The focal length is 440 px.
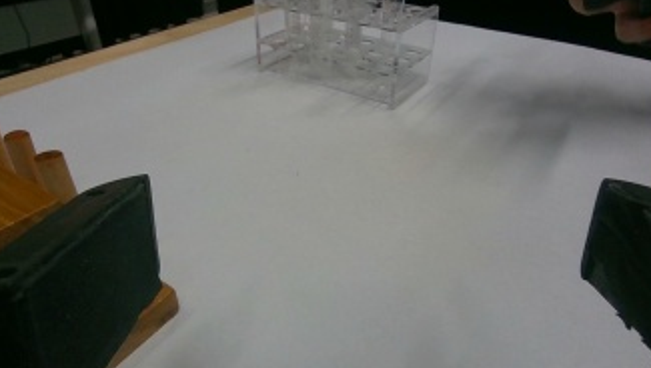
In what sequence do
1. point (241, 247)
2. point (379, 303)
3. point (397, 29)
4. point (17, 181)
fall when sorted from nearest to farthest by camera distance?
point (17, 181), point (379, 303), point (241, 247), point (397, 29)

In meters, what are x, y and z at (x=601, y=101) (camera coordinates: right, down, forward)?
(0.262, -0.079, 0.406)

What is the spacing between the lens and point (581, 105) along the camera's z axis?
0.397 m

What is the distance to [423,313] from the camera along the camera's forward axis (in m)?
0.206

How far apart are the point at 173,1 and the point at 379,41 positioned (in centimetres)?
247.4

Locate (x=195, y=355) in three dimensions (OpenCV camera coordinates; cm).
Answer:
(-5.5, 7.3, 18.6)

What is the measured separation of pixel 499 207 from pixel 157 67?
0.363m

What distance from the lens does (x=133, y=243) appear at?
0.081m

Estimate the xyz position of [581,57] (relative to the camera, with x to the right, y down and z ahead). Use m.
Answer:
(0.301, -0.149, 0.503)

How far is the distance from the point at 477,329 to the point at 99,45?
1889mm

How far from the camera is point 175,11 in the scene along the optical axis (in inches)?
99.03

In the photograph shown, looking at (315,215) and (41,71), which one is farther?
(41,71)

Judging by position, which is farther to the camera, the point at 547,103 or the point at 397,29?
the point at 547,103

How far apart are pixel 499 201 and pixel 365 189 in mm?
86

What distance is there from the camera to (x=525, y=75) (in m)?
0.455

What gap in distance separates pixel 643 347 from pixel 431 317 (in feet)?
0.308

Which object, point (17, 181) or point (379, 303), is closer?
point (17, 181)

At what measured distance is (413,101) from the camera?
397 millimetres

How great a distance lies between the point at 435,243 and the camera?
245 mm

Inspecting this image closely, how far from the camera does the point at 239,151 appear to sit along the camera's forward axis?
1.055 feet

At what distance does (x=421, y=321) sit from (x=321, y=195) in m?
0.107

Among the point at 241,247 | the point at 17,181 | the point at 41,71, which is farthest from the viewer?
the point at 41,71

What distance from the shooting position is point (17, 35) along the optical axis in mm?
1535
